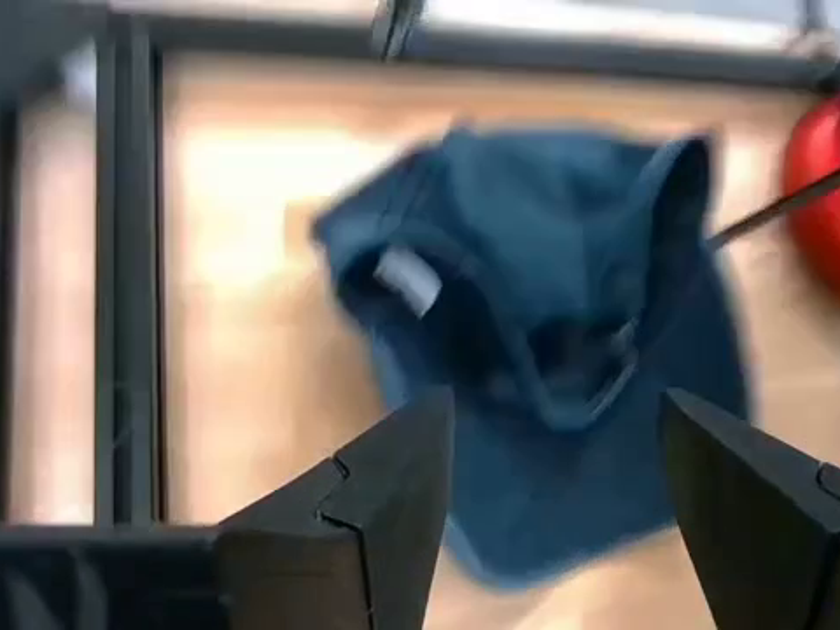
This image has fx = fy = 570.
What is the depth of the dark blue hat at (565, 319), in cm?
26.8
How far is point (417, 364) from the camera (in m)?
0.230
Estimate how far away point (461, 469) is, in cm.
24.0
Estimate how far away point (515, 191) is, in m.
0.260
